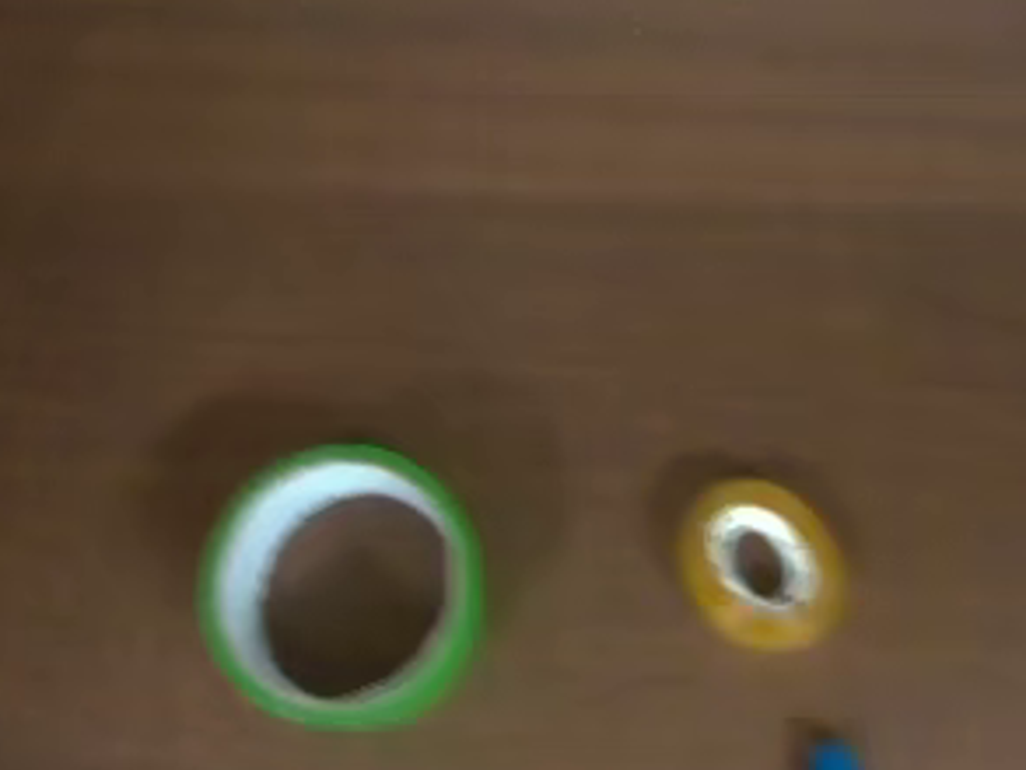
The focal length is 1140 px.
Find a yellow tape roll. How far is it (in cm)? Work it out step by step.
Location: (775, 610)
Endpoints: (695, 501), (824, 630)
Span in pixels = √((824 − 695)² + (630 − 501)²) = 182 px
Actual span ≈ 6.1 cm
Distance from the camera = focal length × actual span ÷ span in pixels = 1140 × 6.1 ÷ 182 = 38.2 cm
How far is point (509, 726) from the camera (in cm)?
39.8
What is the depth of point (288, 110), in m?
0.514
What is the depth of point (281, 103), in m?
0.516
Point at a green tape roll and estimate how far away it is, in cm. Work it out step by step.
Location: (337, 474)
Endpoints: (341, 446), (341, 729)
Span in pixels = 729 − 446 = 283 px
Actual span ≈ 9.0 cm
Distance from the camera = focal length × actual span ÷ span in pixels = 1140 × 9.0 ÷ 283 = 36.3 cm
